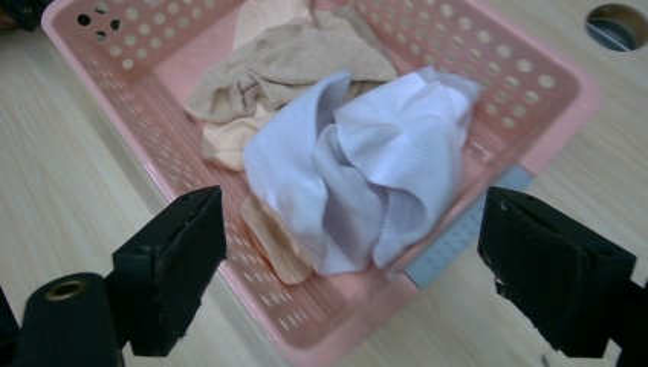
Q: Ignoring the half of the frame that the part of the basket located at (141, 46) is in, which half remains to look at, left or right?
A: Right
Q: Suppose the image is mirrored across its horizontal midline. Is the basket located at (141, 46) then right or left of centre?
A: Left
